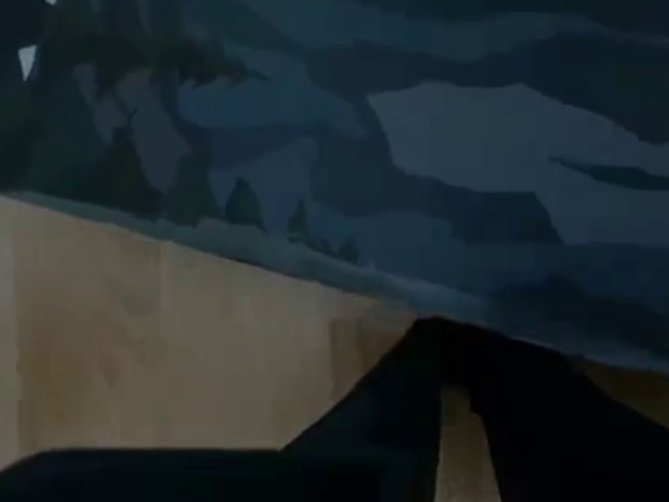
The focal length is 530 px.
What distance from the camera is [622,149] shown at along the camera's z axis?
6.6 cm

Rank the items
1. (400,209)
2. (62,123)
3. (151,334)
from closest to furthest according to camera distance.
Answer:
(400,209), (62,123), (151,334)

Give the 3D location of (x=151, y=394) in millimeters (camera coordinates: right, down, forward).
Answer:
(-41, 33, 127)

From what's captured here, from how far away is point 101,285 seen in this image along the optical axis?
13.3 centimetres

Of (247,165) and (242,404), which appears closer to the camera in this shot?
(247,165)

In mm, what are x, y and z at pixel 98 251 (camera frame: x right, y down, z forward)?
(-55, 0, 134)

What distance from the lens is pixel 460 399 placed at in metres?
0.10

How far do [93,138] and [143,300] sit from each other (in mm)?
45

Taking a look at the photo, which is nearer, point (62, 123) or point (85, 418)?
point (62, 123)

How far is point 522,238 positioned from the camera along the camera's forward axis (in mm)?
70

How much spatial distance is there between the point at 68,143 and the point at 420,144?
63 mm

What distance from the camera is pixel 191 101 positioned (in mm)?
89

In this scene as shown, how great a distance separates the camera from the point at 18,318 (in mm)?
141

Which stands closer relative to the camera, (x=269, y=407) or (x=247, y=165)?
(x=247, y=165)

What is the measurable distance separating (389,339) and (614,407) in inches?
1.98

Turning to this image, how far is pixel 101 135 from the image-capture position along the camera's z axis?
9.6 centimetres

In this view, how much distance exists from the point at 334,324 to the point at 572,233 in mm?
57

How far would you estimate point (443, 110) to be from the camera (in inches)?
2.95

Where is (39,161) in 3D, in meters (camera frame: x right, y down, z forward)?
(-0.051, -0.016, 0.101)

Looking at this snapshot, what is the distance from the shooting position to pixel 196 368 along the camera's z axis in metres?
0.12

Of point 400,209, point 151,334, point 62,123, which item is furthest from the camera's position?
point 151,334
